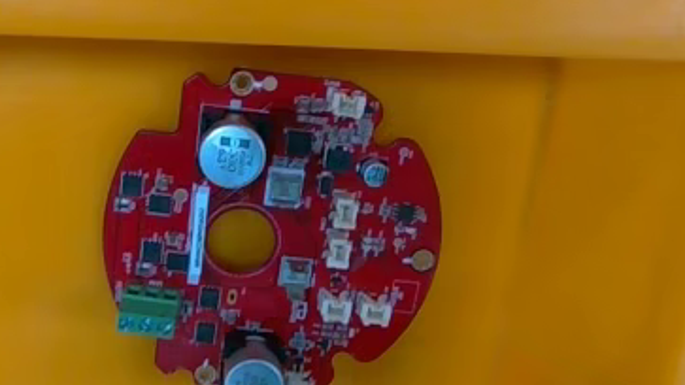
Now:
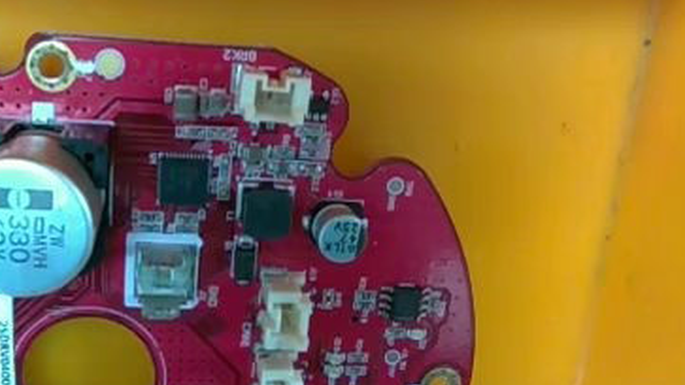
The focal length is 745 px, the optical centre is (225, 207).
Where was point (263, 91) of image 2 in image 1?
[343, 101]
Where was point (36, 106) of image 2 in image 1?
[232, 101]
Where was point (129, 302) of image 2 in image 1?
[266, 202]
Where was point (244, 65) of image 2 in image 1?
[334, 88]
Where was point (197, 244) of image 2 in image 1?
[302, 174]
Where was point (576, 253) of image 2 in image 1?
[505, 199]
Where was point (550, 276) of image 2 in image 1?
[489, 211]
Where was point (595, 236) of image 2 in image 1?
[516, 190]
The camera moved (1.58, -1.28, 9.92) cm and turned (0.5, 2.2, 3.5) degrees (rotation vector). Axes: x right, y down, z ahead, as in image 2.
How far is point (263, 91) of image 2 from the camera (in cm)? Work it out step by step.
Same point in image 1: (343, 101)
Lens distortion: small
Without the rotation = (343, 101) rotated by (-0.5, -2.2, -3.5) degrees = (307, 102)
Disparity in x = 307 - 263 = 44 px
Pixels from centre = 307 - 225 = 82 px
Depth = (focal length × move right - pixels from centre × move ahead) / disparity = (745 × 1.58 - 82 × 9.92) / 44 = (1177.1 - 813.44) / 44 = 363.66 / 44 = 8.3 cm
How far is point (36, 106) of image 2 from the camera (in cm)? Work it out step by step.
Same point in image 1: (232, 101)
Lens distortion: small
Without the rotation = (232, 101) rotated by (-0.5, -2.2, -3.5) degrees = (197, 108)
Disparity in x = 197 - 36 = 161 px
Pixels from centre = 197 - 225 = -28 px
Depth = (focal length × move right - pixels from centre × move ahead) / disparity = (745 × 1.58 - (-28) × 9.92) / 161 = (1177.1 - (-277.76)) / 161 = 1454.86 / 161 = 9.0 cm
